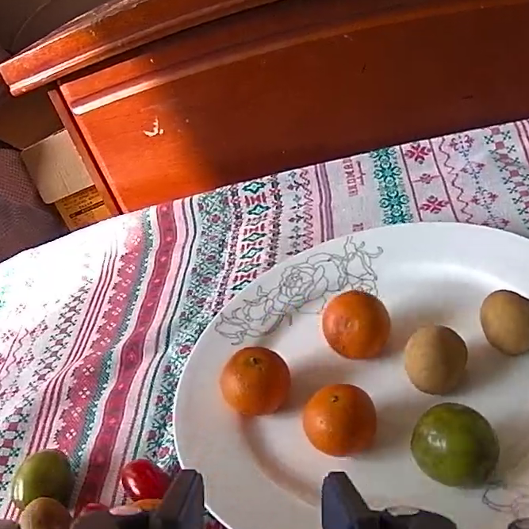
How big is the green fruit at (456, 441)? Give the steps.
Actual size ≈ 2.8 cm
Edge pixels: (439, 481), (472, 408)
Apparent size = √((472 − 439)² + (481 − 408)²) = 80 px
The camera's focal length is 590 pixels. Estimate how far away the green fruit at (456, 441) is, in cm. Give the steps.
Depth = focal length × actual size / apparent size = 590 × 2.8 / 80 = 20.6 cm
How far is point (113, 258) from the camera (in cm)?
43.0
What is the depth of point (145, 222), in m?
0.43
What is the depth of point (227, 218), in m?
0.41
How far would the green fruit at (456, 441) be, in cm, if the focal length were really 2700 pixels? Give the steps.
Depth = focal length × actual size / apparent size = 2700 × 2.8 / 80 = 94.5 cm
